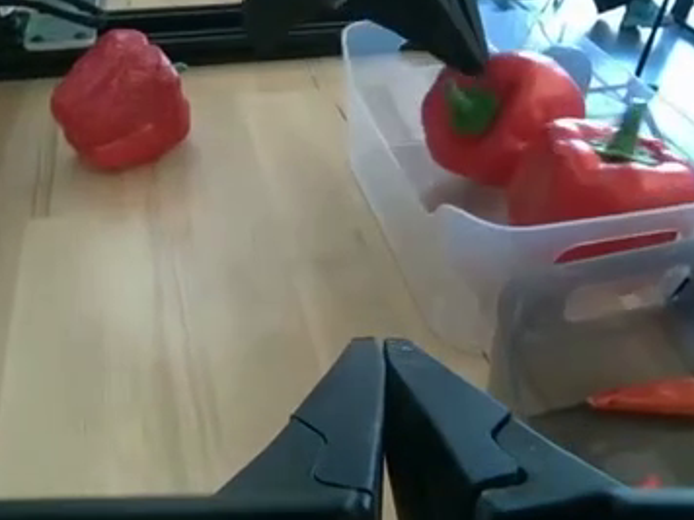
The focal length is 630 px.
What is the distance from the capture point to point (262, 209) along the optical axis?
0.363 m

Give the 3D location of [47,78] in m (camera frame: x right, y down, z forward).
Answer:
(-0.223, -0.135, 0.465)

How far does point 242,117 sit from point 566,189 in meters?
0.243

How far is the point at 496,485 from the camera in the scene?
60 millimetres

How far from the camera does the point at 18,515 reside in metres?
0.034

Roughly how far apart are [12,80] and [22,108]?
4.4cm

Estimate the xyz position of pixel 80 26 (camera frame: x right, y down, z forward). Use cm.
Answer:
(-20.4, -17.9, 47.9)

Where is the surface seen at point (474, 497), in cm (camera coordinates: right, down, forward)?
(1.2, 2.3, 6.1)

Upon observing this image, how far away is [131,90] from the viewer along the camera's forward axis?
0.359 metres

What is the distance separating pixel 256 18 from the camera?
0.844 ft

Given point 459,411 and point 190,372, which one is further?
point 190,372

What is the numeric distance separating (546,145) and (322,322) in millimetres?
130

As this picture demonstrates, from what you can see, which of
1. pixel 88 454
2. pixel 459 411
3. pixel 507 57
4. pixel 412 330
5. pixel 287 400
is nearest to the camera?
pixel 459 411

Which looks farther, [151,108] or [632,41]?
[632,41]

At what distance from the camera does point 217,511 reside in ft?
0.114

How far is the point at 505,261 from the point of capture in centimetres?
24.6

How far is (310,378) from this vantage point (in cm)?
27.7

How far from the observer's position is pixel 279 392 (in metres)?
0.270

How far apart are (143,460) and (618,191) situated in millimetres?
217

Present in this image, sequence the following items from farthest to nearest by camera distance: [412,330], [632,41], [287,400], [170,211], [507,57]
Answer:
[632,41]
[170,211]
[507,57]
[412,330]
[287,400]

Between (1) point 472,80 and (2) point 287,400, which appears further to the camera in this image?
(1) point 472,80

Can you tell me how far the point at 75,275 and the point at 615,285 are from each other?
0.248 metres

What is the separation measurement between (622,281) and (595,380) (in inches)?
1.97
